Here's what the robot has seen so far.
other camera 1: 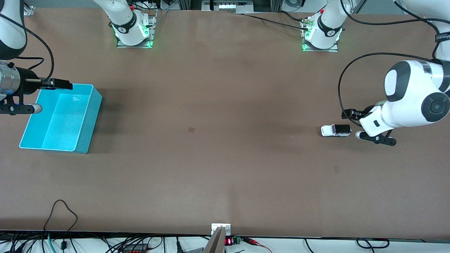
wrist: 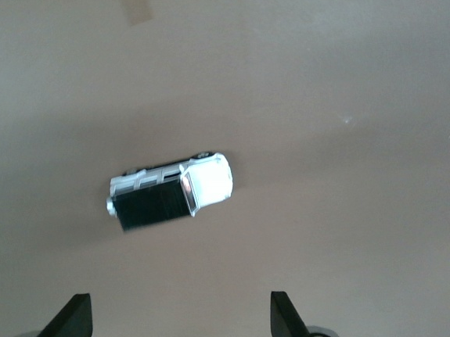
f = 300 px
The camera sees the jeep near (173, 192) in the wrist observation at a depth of 29.6 cm.
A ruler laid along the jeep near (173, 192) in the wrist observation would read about 13.3 cm.
